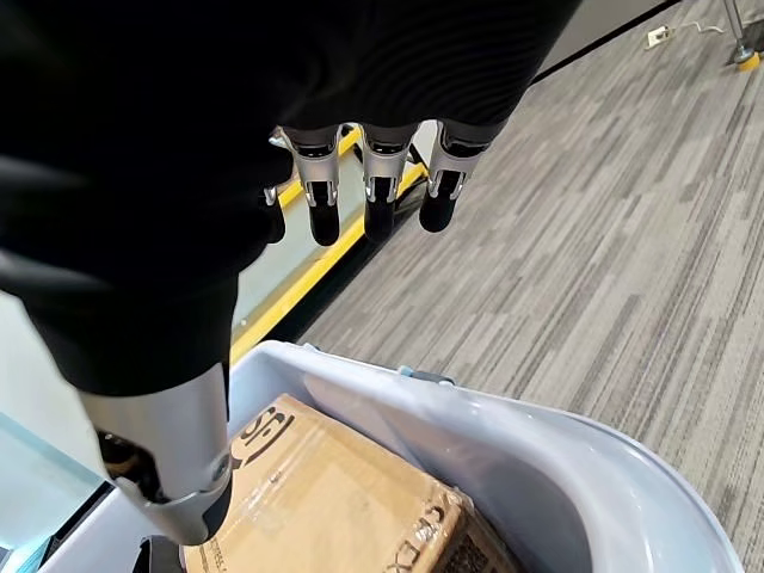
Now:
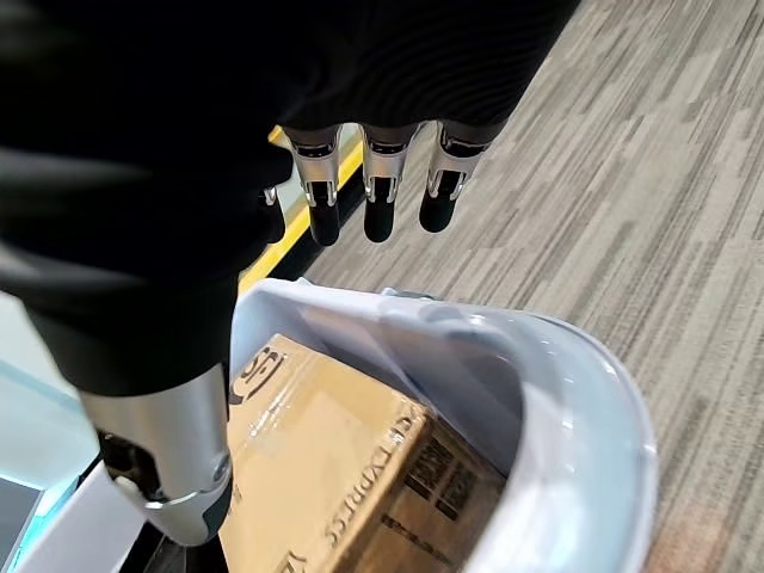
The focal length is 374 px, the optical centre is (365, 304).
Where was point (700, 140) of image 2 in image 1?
[699, 219]
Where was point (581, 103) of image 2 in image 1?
[579, 181]
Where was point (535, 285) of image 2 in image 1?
[543, 355]
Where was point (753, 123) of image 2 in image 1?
[751, 204]
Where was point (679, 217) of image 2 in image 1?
[686, 293]
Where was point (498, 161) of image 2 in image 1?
[500, 232]
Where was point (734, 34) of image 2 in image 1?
[724, 122]
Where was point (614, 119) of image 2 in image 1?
[612, 197]
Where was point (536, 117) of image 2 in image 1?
[536, 193]
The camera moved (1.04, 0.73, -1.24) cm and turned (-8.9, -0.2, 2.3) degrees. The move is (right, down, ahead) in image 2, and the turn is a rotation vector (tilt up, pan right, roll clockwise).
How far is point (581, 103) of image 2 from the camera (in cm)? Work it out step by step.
Match in image 1: (579, 181)
Lens distortion: small
Corrected for the turn = (579, 181) rotated by (8.9, 0.2, -2.3) degrees = (589, 103)
Disparity in x = 589 - 581 = 8 px, too small to triangulate
Depth ≈ 97.5 cm
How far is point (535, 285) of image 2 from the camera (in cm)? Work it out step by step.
Match in image 1: (543, 355)
Lens distortion: small
Corrected for the turn = (543, 355) rotated by (8.9, 0.2, -2.3) degrees = (544, 289)
Disparity in x = 544 - 535 = 9 px, too small to triangulate
Depth ≈ 72.8 cm
